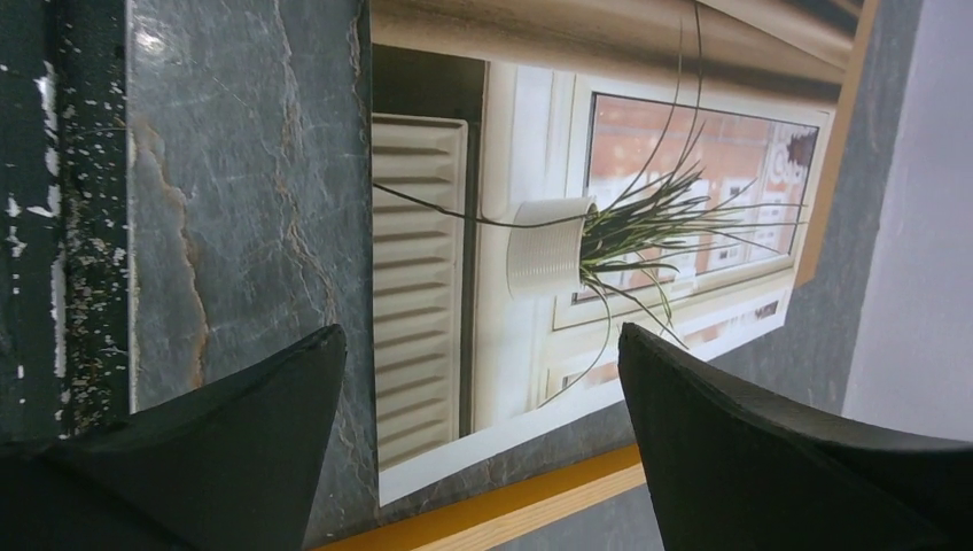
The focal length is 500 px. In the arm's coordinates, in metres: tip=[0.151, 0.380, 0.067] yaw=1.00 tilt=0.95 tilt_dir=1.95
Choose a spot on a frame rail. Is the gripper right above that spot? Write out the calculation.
Frame rail: pixel (518, 511)
Spot straight below the gripper: (399, 306)
Offset right in the picture ≈ 0.055 m
Offset up in the picture ≈ -0.106 m
Picture right, in the arm's axes = (cos(yaw), sin(yaw)) = (cos(1.00), sin(1.00)) = (0.540, 0.841)
Picture up, in the arm's axes = (-sin(yaw), cos(yaw)) = (-0.841, 0.540)
Move = offset right × picture right + offset up × picture up = 0.055 × (0.540, 0.841) + (-0.106) × (-0.841, 0.540) = (0.119, -0.011) m
Goal = tip + move = (0.151, 0.380) + (0.119, -0.011) = (0.270, 0.369) m
Distance to move = √(0.119² + (-0.011)²) = 0.120 m
Lined up (within 0.02 m)? 0.120 ≥ 0.02, so no
